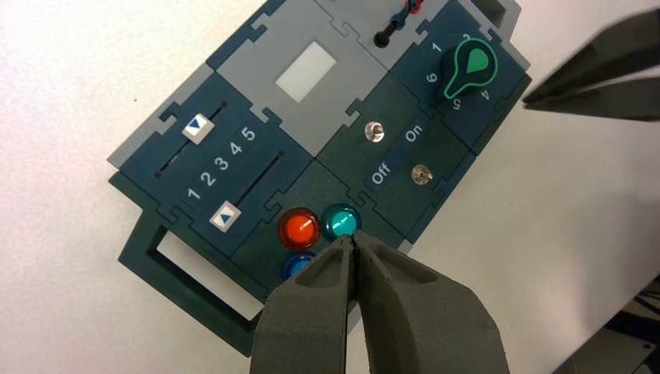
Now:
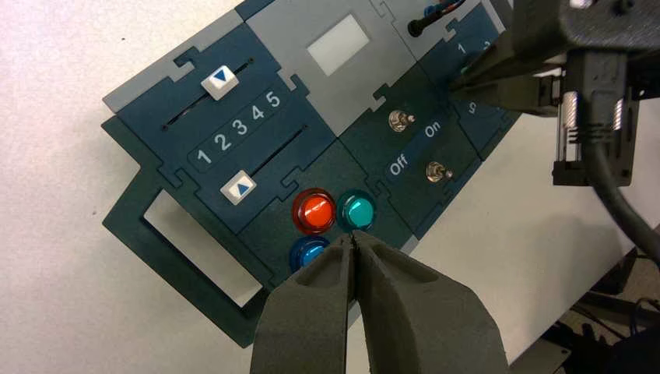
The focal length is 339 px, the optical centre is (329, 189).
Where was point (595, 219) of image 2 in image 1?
[655, 193]
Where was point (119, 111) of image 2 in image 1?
[121, 166]
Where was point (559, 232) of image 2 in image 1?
[606, 214]
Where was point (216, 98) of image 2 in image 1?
[197, 143]
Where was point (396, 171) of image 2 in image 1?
[379, 180]
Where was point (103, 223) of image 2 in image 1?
[119, 260]
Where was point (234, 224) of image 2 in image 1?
[227, 249]
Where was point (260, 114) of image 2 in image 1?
[238, 149]
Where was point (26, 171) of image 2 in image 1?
[75, 220]
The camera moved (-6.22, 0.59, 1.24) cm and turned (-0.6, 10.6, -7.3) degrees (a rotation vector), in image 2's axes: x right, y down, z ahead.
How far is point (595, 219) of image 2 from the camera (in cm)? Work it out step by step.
Match in image 1: (655, 193)
Lens distortion: small
Corrected for the turn = (655, 193) rotated by (0.6, -10.6, 7.3) degrees = (549, 221)
Disparity in x = 549 − 595 = -46 px
Pixels from centre = 549 − 329 = 220 px
Depth = (focal length × move right − pixels from centre × move ahead) ÷ disparity = (339 × (-6.22) − 220 × 1.24) ÷ (-46) = (-2108.58 − 272.8) ÷ (-46) = -2381.38 ÷ (-46) = 51.8 cm
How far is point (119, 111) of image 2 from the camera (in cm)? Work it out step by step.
Match in image 1: (121, 166)
Lens distortion: small
Corrected for the turn = (121, 166) rotated by (0.6, -10.6, 7.3) degrees = (28, 124)
Disparity in x = 28 − 119 = -91 px
Pixels from centre = 28 − 329 = -301 px
Depth = (focal length × move right − pixels from centre × move ahead) ÷ disparity = (339 × (-6.22) − (-301) × 1.24) ÷ (-91) = (-2108.58 − (-373.24)) ÷ (-91) = -1735.34 ÷ (-91) = 19.1 cm
